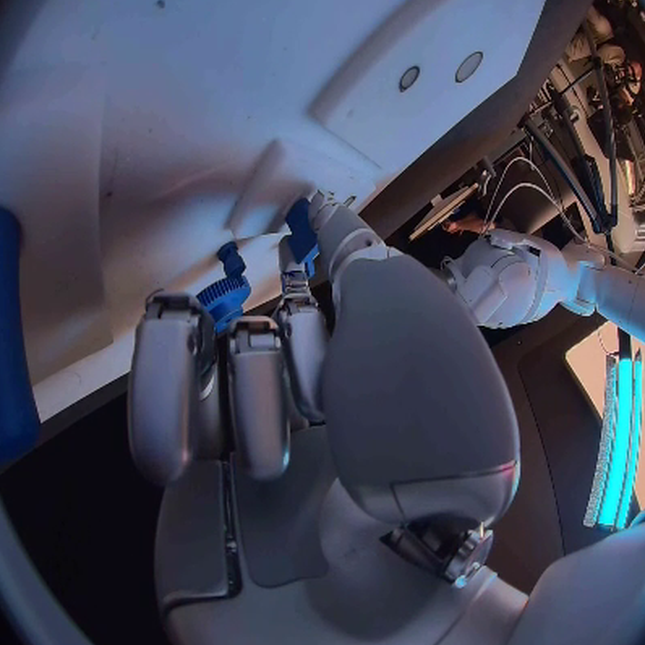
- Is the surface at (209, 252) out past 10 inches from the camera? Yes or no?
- No
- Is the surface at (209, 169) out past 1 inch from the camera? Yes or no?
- Yes
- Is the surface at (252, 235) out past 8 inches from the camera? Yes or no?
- No
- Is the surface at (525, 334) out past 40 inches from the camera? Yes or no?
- Yes
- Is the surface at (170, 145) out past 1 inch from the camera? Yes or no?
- Yes
